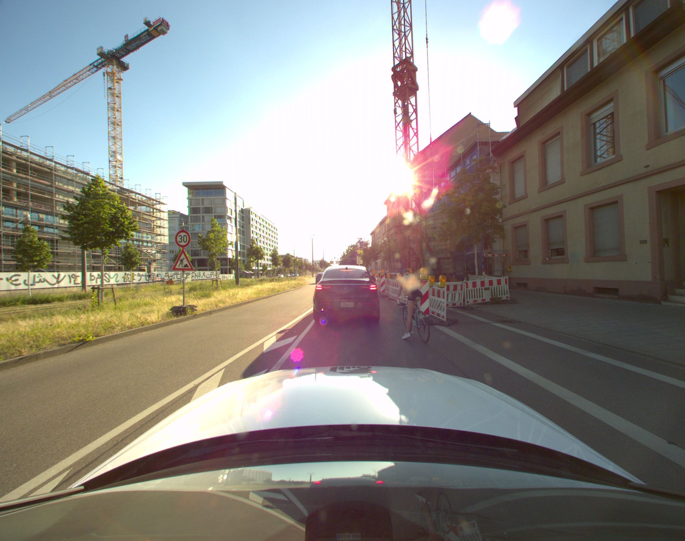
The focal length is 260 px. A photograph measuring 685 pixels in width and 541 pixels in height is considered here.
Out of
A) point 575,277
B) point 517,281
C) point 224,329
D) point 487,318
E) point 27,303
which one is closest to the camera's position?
point 224,329

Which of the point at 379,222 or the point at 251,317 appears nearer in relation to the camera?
the point at 251,317

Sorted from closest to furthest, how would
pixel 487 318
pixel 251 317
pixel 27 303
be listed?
pixel 487 318 < pixel 251 317 < pixel 27 303

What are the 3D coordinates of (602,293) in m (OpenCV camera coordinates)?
(9.98, 0.95, 10.04)

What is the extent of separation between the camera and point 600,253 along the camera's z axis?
10.1m

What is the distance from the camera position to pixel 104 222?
11.3 meters

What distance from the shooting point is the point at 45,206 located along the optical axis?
40.1 m

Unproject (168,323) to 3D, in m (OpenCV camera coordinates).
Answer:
(-5.25, 1.60, 7.52)

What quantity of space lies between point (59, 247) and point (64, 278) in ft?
34.1

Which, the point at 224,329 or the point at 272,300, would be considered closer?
the point at 224,329

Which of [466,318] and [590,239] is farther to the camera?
[590,239]

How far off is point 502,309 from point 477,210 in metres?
5.63

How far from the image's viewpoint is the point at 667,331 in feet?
17.8

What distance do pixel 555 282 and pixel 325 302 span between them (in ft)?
37.8

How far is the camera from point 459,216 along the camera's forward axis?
1320cm

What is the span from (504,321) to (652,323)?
121 inches

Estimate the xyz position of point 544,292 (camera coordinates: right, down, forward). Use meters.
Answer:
(9.77, 1.14, 12.72)

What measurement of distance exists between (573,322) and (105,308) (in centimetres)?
1620

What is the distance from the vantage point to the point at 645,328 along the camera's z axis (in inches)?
229

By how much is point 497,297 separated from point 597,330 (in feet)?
15.6

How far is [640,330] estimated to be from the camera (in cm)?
570

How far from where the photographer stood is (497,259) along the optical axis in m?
16.4

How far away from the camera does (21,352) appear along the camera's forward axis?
15.3ft
